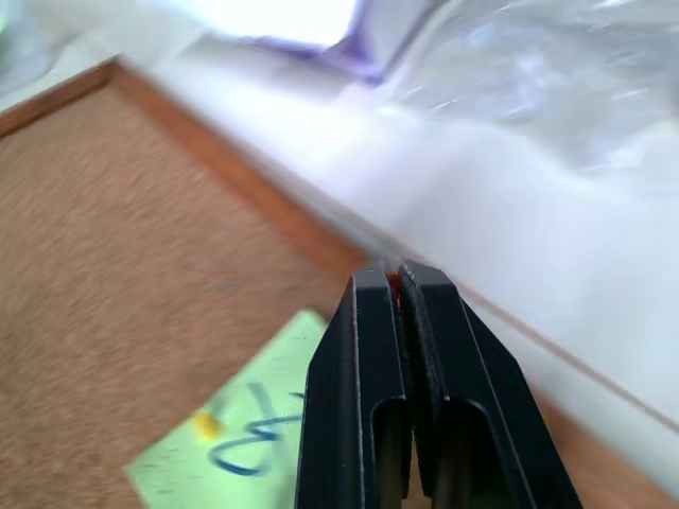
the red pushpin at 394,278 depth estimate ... 3.4 in
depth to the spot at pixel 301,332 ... 6.1 in
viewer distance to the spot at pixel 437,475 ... 2.5 in
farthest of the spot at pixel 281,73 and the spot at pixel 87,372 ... the spot at pixel 281,73
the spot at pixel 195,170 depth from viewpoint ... 7.9 in
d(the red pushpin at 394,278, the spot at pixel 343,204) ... 4.6 in
